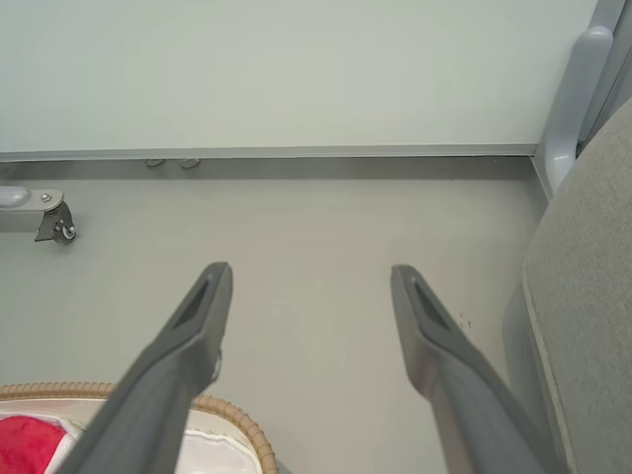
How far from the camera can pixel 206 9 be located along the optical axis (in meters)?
0.522

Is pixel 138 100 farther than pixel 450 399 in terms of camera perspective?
Yes

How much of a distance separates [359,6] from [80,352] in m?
0.568

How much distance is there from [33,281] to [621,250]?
2.419ft

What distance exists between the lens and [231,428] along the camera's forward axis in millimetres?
286

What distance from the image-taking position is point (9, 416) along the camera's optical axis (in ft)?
1.022

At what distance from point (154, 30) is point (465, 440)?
2.040 ft

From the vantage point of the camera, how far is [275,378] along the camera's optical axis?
0.467m

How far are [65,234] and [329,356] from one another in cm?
49.3

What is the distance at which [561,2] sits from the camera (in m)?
0.477

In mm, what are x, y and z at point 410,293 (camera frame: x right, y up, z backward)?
(22, -13, -96)

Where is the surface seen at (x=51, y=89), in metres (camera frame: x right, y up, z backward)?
(-0.418, 0.235, -0.625)

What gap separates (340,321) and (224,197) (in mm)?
329

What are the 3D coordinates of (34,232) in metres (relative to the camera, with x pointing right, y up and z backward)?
(-0.509, 0.011, -0.696)

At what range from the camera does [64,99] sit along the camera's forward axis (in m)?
0.634

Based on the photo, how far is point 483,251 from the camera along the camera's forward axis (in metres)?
0.574

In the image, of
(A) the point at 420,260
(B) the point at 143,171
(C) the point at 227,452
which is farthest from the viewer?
(B) the point at 143,171

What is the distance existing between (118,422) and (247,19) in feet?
1.832

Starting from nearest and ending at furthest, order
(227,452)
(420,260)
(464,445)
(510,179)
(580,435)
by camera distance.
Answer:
(464,445) < (580,435) < (227,452) < (420,260) < (510,179)

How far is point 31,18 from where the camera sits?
0.548 metres

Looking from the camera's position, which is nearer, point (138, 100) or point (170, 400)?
point (170, 400)

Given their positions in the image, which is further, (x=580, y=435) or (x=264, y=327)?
(x=264, y=327)

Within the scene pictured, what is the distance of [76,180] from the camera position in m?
0.787
